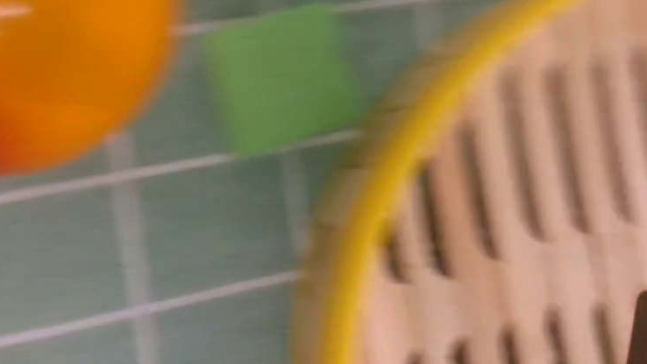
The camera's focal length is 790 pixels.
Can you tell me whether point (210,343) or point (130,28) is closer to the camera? Point (130,28)
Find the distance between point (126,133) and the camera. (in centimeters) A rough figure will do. About 24 centimetres
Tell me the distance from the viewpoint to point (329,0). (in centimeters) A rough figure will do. About 24 centimetres
